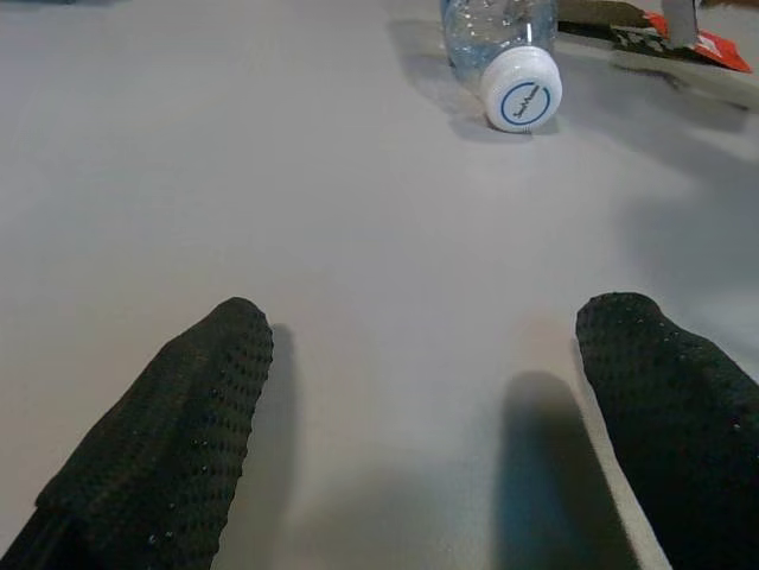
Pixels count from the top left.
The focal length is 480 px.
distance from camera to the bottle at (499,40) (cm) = 20.2
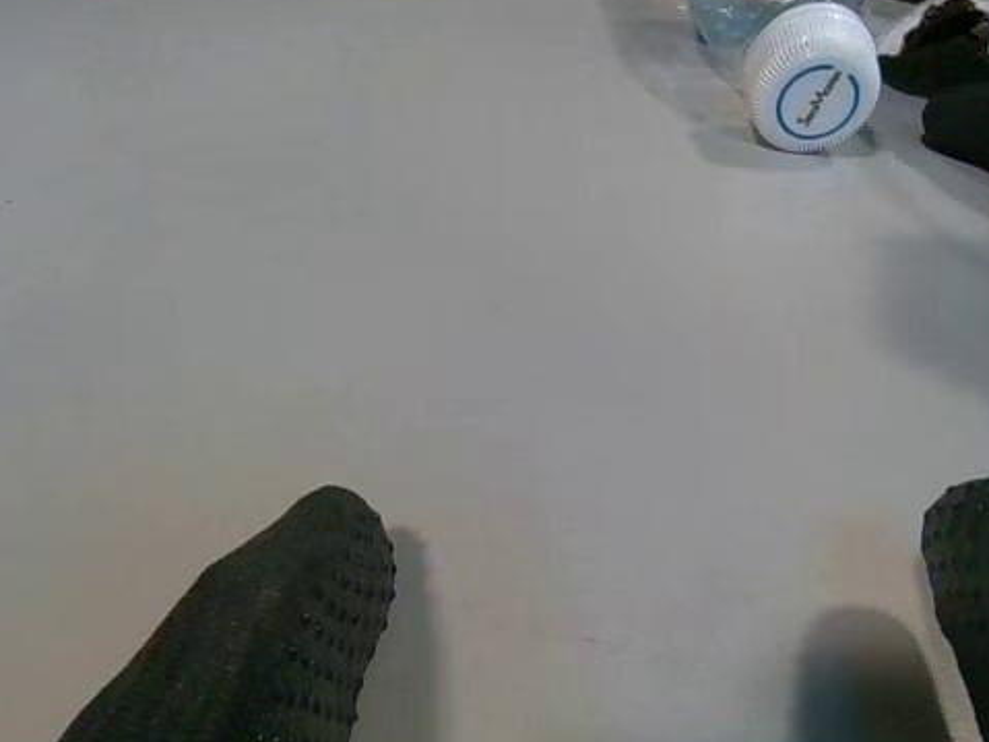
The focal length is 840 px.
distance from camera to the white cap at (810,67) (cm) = 18.2
